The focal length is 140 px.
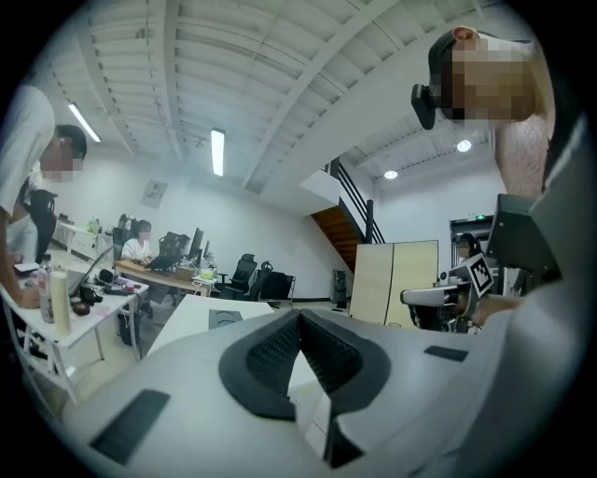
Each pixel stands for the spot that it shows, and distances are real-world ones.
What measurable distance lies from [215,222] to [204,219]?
265mm

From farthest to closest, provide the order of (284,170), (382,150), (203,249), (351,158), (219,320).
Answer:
(351,158)
(382,150)
(203,249)
(284,170)
(219,320)

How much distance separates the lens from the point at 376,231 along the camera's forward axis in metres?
4.630

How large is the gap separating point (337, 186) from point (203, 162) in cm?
355.5

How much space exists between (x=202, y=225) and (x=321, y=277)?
13.439ft

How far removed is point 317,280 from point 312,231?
1784 millimetres

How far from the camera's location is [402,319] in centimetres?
240.6

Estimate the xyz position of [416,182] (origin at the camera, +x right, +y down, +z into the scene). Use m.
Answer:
(5.662, -2.697, 5.461)

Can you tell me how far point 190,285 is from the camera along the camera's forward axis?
116.9cm

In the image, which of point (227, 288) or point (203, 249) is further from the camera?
point (203, 249)

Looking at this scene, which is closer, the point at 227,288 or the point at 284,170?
the point at 227,288

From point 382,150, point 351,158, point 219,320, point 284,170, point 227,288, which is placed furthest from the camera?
point 351,158

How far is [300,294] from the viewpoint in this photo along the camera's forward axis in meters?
4.453

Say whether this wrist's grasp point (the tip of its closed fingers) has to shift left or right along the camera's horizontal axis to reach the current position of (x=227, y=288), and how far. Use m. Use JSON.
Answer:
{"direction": "left", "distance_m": 1.080}

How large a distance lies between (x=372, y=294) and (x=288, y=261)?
2567 mm

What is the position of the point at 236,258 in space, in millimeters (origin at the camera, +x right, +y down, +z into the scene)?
(-1691, 542, 3500)

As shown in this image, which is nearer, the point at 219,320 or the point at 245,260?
the point at 219,320

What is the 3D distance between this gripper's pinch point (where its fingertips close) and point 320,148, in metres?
2.251

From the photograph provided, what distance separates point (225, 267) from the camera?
3.313m

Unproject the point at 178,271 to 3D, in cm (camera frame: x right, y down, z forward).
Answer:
(-126.6, 34.9, 117.2)

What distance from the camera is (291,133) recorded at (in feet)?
6.634

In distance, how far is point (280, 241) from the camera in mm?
4250

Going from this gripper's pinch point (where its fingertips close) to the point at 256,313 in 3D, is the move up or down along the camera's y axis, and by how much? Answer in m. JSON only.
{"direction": "down", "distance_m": 0.488}

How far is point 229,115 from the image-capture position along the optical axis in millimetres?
1685

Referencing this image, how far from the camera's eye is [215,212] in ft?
10.660

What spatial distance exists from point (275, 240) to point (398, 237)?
5551mm

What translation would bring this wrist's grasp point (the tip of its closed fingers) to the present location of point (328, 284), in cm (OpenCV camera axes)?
(107.1, 172.8, 503.9)
